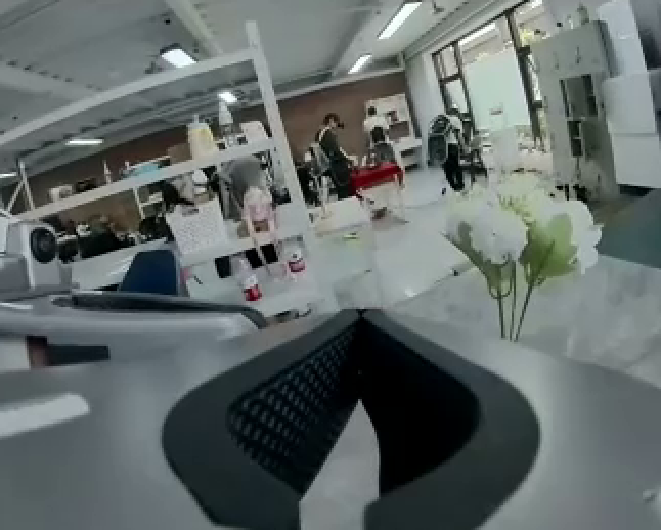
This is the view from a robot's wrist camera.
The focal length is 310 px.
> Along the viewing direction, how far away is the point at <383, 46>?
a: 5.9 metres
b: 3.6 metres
b
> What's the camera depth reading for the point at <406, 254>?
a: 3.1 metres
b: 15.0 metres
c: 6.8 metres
a
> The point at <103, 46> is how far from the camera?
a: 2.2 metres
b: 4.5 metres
a
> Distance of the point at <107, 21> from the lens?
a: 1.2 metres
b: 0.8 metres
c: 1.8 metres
c
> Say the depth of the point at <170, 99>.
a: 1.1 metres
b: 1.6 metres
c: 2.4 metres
b
